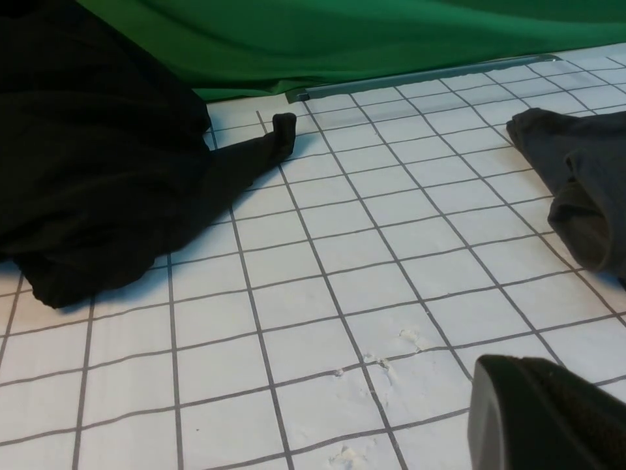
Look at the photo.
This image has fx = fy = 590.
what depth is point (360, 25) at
59.6 cm
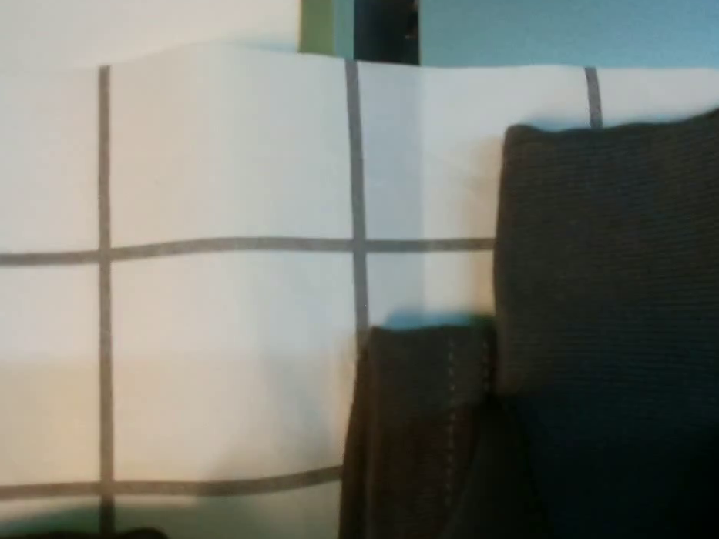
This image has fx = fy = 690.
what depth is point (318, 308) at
11.6 cm
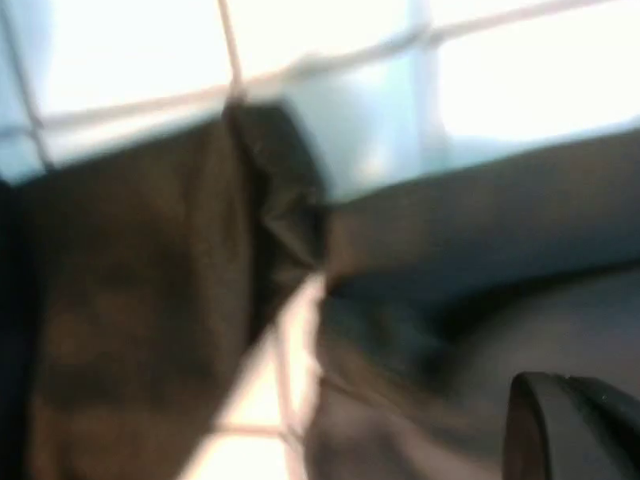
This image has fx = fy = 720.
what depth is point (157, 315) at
16.1 cm
